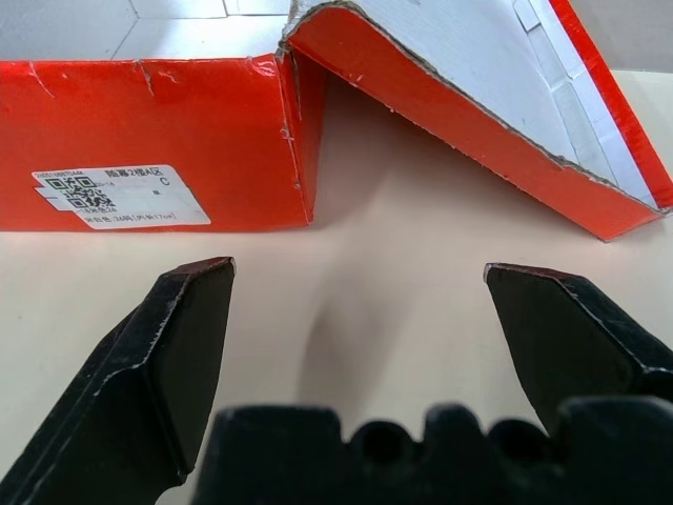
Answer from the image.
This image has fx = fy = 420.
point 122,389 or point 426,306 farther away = point 426,306
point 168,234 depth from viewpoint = 159 millimetres
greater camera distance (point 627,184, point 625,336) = point 627,184
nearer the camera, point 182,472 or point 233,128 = point 182,472
